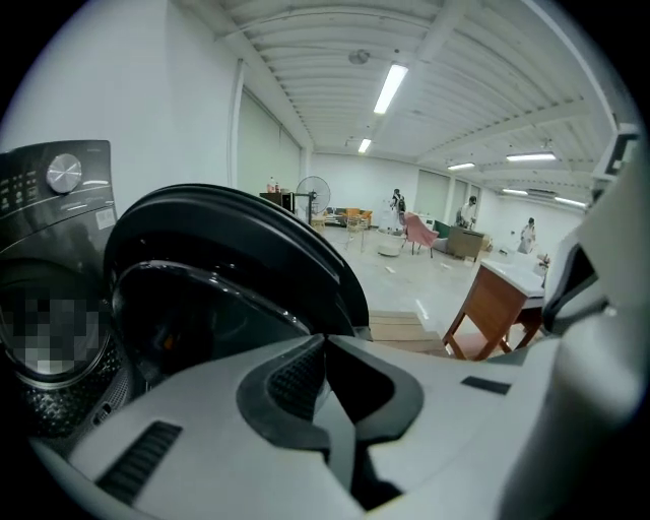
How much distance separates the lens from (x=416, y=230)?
3443 mm

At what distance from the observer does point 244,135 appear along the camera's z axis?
160.6 centimetres

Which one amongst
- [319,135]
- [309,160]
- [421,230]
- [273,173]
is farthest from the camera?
[309,160]

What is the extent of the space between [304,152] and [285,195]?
328.8cm

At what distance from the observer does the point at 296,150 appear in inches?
152.93

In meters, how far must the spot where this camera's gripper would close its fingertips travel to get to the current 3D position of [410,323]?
1.368

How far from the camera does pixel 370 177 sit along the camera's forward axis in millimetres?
5190

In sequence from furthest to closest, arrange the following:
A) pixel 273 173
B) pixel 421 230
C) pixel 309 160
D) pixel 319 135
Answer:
pixel 309 160 > pixel 319 135 > pixel 421 230 > pixel 273 173

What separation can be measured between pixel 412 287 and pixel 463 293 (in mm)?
974

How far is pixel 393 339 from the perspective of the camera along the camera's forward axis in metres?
0.917

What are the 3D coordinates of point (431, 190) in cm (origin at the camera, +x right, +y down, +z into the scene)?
(429.3, -278.5, 515.1)

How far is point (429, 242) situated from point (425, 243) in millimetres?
104

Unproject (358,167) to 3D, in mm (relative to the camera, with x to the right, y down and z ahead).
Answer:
(1232, -3414, 5097)

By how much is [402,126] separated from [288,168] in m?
3.051

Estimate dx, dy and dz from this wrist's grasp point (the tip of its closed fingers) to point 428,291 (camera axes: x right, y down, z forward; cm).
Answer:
(147.3, 41.6, 181.9)

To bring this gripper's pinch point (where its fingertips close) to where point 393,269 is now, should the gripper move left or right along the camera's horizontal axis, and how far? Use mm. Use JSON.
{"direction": "right", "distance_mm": 1187}

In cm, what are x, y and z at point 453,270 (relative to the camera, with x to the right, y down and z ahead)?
(272.8, 24.1, 268.4)

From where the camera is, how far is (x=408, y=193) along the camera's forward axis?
5.267m

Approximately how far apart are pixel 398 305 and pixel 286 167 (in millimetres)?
3747

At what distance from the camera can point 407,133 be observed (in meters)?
3.080

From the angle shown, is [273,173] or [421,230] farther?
[421,230]

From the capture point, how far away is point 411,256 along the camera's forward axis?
10.668 ft

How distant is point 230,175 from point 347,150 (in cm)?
500.3

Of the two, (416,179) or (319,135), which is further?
(416,179)

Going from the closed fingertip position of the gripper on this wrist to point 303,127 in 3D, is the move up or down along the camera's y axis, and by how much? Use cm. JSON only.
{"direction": "up", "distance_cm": 361.0}

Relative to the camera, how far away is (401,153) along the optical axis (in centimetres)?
451.4

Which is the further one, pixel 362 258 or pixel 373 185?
pixel 373 185
